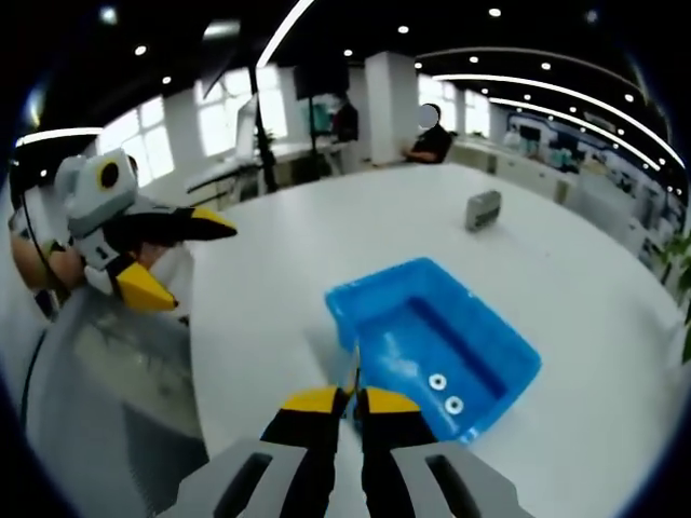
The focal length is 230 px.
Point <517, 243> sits 36.1 centimetres from the camera.
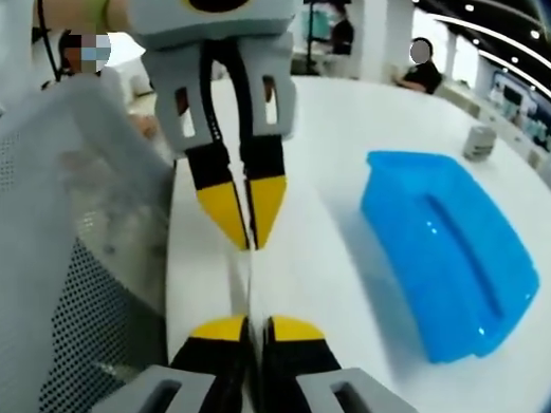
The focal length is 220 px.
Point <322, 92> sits 50.0 centimetres from the camera.
